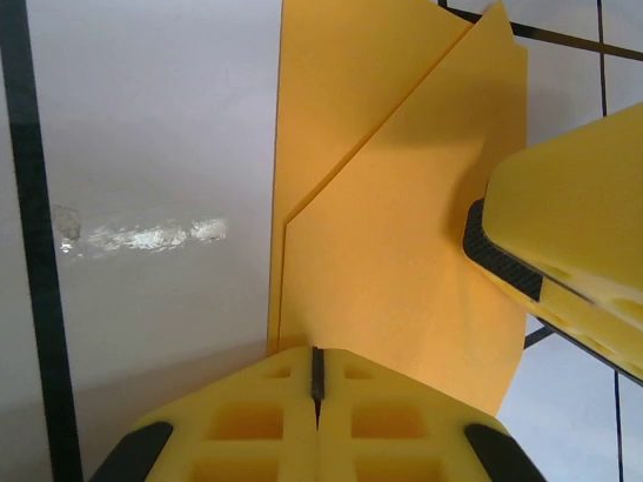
tip-to-thin orange-yellow paper sheet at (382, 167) offset ... 1.5 cm right, 3.1 cm up, 3.3 cm forward
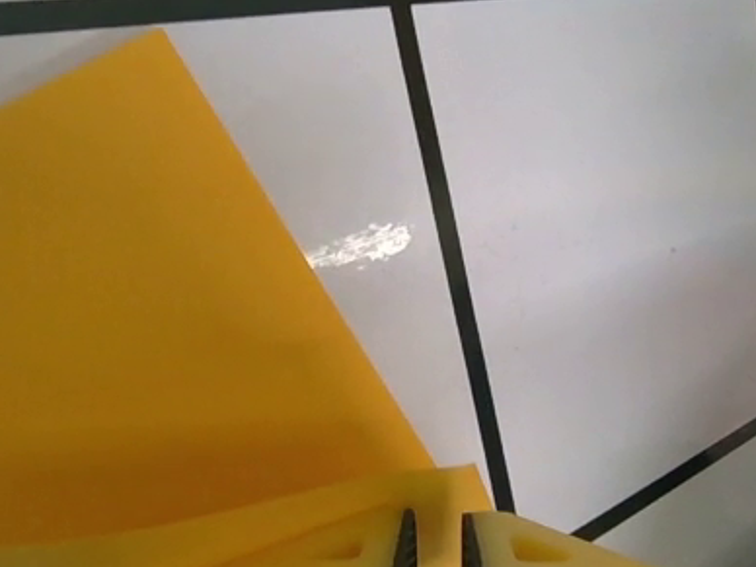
tip-to-thin orange-yellow paper sheet at (84, 353) offset ... 4.4 cm left, 2.0 cm up, 1.1 cm forward
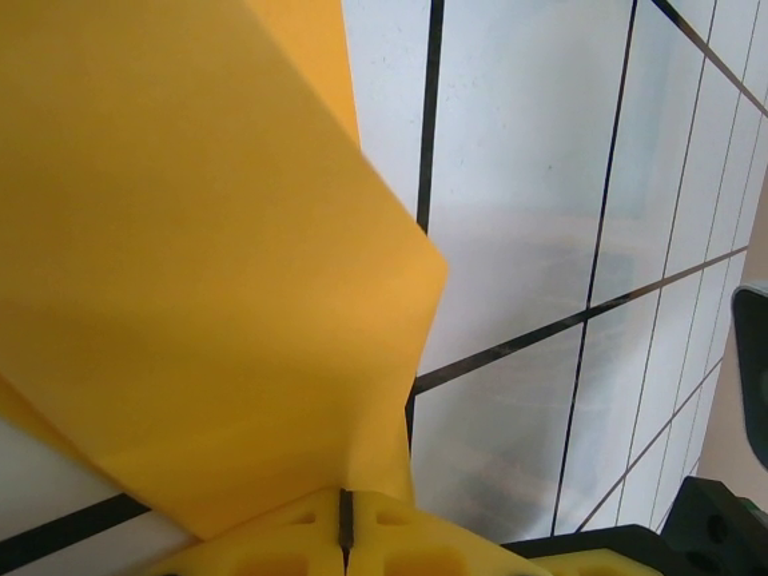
tip-to-thin orange-yellow paper sheet at (172, 259) offset ... 1.9 cm left, 5.3 cm up, 1.4 cm back
